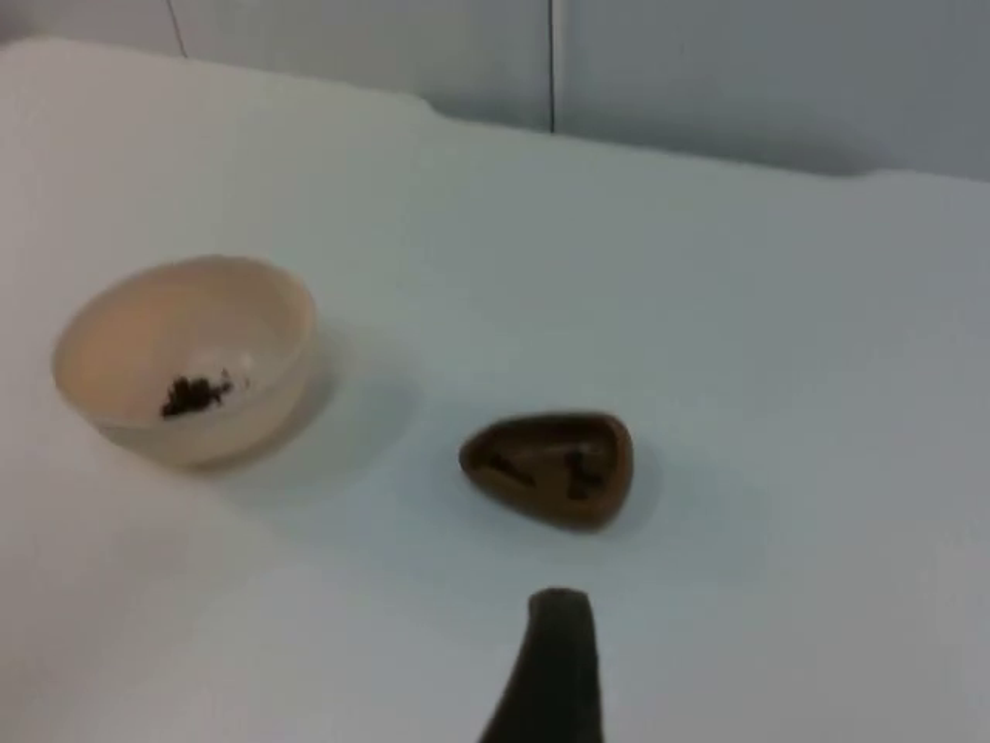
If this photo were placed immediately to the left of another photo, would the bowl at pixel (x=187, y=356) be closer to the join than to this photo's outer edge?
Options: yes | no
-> no
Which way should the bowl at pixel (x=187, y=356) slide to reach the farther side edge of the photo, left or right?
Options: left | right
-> right
